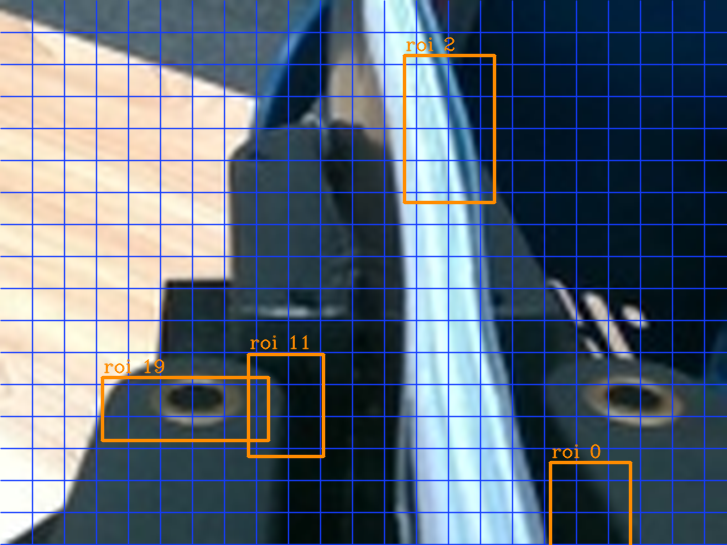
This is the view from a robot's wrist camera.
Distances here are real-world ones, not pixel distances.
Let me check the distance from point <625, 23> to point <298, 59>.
0.083m
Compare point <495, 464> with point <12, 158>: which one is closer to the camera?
Point <495, 464>
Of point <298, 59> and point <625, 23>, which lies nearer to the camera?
Point <298, 59>
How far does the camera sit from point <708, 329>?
0.304m
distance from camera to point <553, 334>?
0.081m
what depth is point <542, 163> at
0.279m
